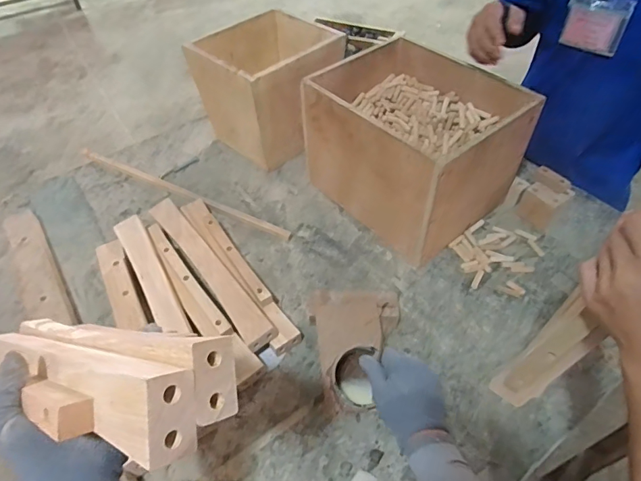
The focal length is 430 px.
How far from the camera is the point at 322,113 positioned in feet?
2.500

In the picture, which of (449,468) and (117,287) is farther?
(117,287)

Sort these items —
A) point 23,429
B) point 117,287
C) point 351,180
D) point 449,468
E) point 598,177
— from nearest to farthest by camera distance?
point 23,429
point 449,468
point 117,287
point 351,180
point 598,177

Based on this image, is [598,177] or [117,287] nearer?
[117,287]

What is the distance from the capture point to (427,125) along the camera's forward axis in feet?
2.650

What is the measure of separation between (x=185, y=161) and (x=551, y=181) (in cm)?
79.1

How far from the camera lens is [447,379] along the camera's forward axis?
643 mm

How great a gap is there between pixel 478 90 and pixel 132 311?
2.345ft

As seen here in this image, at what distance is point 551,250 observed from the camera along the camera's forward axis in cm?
78.3

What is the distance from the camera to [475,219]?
2.715 feet

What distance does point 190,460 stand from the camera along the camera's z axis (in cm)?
58.1

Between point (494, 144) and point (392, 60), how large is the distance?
33.8cm

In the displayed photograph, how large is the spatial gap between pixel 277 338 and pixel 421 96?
55.0cm

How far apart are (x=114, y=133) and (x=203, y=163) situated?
1.756 m

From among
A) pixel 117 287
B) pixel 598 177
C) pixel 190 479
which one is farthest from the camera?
pixel 598 177

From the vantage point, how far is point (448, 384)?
639 mm

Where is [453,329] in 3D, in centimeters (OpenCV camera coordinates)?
(21.6, 14.4, 69.2)

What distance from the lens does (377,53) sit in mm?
856

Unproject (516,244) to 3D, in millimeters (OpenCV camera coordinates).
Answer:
(368, 7, 802)

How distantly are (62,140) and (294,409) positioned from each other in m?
2.488

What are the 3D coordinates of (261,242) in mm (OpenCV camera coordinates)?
(-115, 3, 832)

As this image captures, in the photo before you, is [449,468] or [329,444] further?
[329,444]

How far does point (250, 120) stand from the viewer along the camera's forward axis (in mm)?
865
